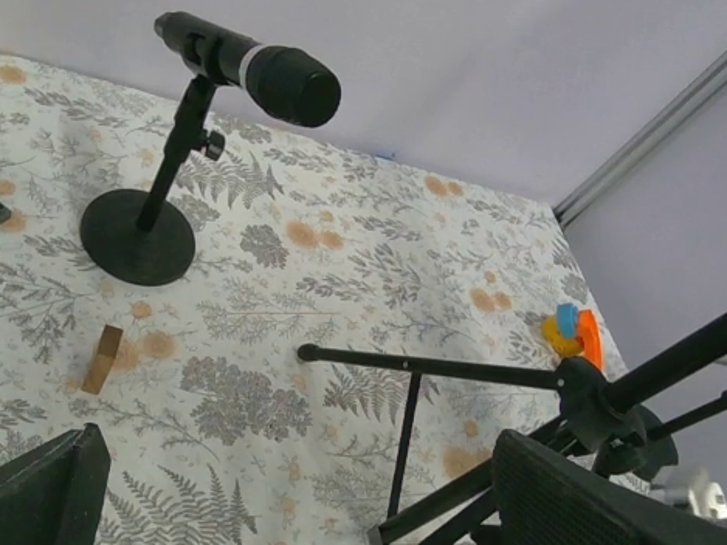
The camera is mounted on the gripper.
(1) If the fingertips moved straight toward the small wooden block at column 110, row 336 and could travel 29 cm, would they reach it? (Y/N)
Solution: N
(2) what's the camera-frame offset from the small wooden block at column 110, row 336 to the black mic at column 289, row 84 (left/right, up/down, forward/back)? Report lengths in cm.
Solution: right by 14.1 cm, up by 15.3 cm and back by 10.9 cm
